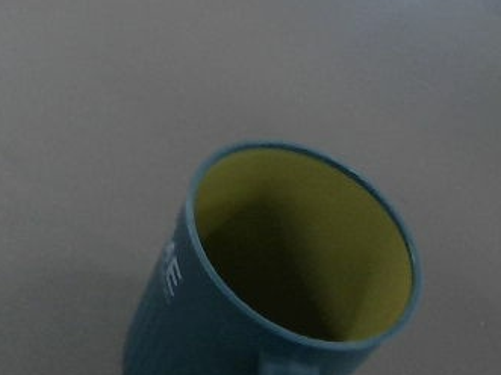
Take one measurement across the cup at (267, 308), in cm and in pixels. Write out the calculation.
True span ≈ 7.5 cm
Opposite edges: (157, 260), (368, 353)
Span in the image = sqrt((368 - 157)^2 + (353 - 260)^2) = 231 px
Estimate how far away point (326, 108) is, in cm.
45.1
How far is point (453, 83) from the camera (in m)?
0.52
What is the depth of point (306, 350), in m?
0.20
